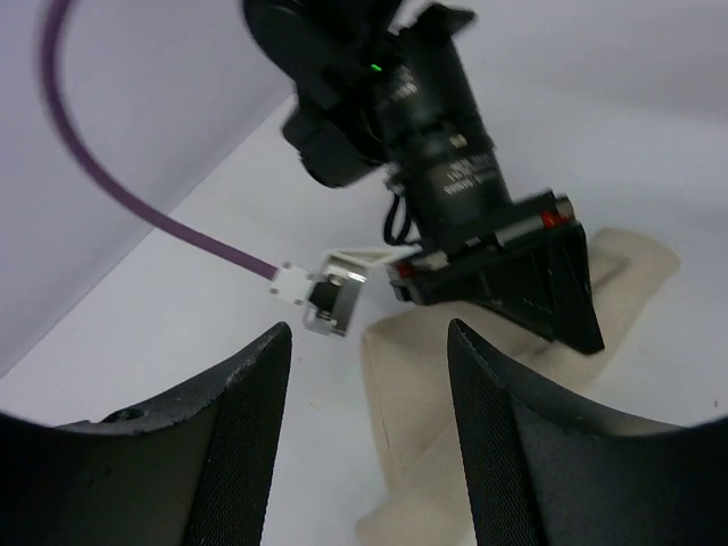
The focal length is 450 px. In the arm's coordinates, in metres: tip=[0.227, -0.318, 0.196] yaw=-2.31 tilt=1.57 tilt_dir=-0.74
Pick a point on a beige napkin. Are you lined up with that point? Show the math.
Beige napkin: at (425, 511)
Spot straight below the gripper: (481, 474)
Error right in the picture ≈ -0.038 m
Error up in the picture ≈ -0.018 m
Picture right, in the arm's axes = (cos(yaw), sin(yaw)) = (cos(-2.31), sin(-2.31)) = (-0.674, -0.739)
Picture up, in the arm's axes = (-sin(yaw), cos(yaw)) = (0.739, -0.674)
Move = error right × picture right + error up × picture up = -0.038 × (-0.674, -0.739) + (-0.018) × (0.739, -0.674) = (0.012, 0.040) m
Target = tip + move = (0.227, -0.318) + (0.012, 0.040) = (0.239, -0.278) m
Distance to move = √(0.012² + 0.040²) = 0.042 m
Lined up (within 0.02 m)? 0.042 ≥ 0.02, so no
